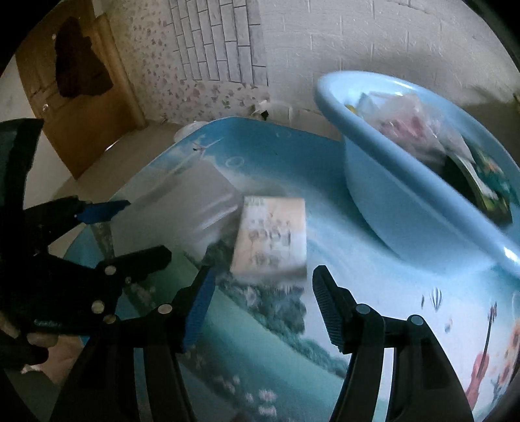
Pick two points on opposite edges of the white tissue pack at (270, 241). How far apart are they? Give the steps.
Real span: about 4.6 cm
Opposite edges: (235, 240), (306, 242)
Apparent span = sqrt((306 - 235)^2 + (242 - 240)^2) = 71 px
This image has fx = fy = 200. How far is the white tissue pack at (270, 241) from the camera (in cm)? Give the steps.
Distance from the camera = focal length * real span / apparent span = 200 * 4.6 / 71 = 13.0 cm
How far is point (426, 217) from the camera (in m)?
0.073
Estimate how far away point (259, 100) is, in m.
0.754
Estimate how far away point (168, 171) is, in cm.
22.3
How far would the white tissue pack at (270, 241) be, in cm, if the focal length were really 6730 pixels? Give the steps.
Distance from the camera = focal length * real span / apparent span = 6730 * 4.6 / 71 = 436.0 cm
